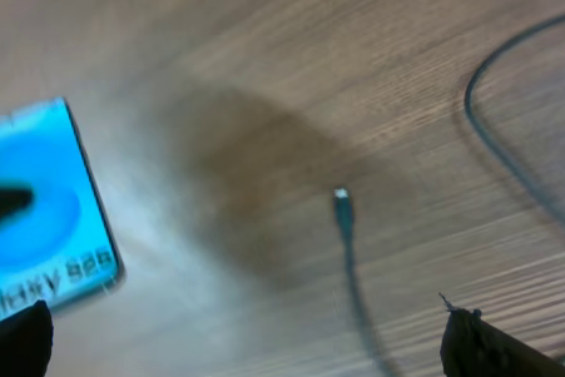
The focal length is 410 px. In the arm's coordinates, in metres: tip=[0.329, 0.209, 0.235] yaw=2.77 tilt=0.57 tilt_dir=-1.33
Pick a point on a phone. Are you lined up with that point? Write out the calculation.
Phone: at (44, 257)
Where the gripper would land: (355, 231)
Gap right in the image: about -0.119 m
Gap up in the image: about 0.002 m
Image right, in the arm's axes = (cos(yaw), sin(yaw)) = (cos(2.77), sin(2.77)) = (-0.932, 0.363)
Image up, in the arm's axes = (-sin(yaw), cos(yaw)) = (-0.363, -0.932)
Move = gap right * image right + gap up * image up = -0.119 * (-0.932, 0.363) + 0.002 * (-0.363, -0.932) = (0.110, -0.045) m
Target = tip + move = (0.329, 0.209) + (0.110, -0.045) = (0.439, 0.164) m
Length of the move = sqrt(0.110^2 + (-0.045)^2) = 0.119 m
Lined up (within 0.02 m)? 0.119 >= 0.02, so no
